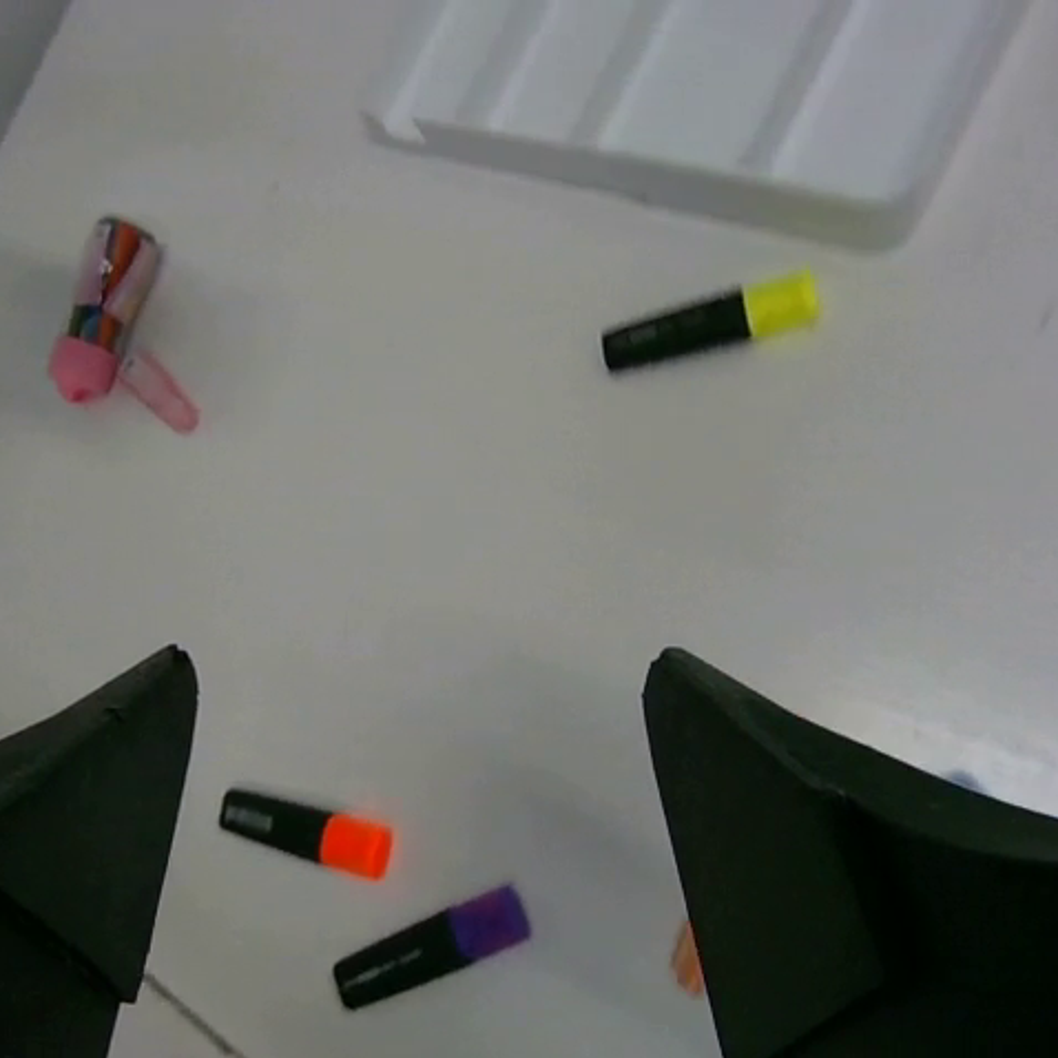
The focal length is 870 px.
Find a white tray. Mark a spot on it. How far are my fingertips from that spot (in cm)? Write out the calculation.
Where the fingertips would meet: pixel (420, 668), depth ≈ 14.9 cm
White tray: pixel (797, 116), depth ≈ 44.5 cm
Forward = object depth − fingertip depth = 44.5 − 14.9 = 29.6 cm
Right of the fingertips ≈ 18.9 cm
Down from the fingertips ≈ -24.1 cm
Distance = √(forward² + right² + down²) = √(29.6² + 18.9² + (-24.1)²) = 42.6 cm
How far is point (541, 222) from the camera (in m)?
0.503
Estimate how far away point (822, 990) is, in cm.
8.4
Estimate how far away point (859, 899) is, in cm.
7.7
